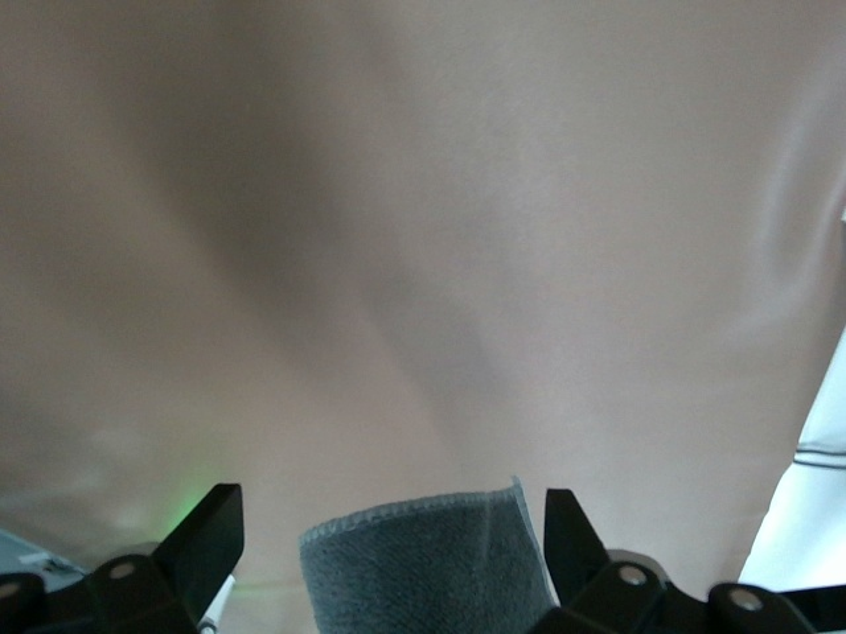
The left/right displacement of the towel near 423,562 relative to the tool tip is 0.9 centimetres to the right.
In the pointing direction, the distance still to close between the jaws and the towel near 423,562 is 0.6 centimetres.
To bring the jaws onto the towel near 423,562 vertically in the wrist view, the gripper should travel 1.9 centimetres down.
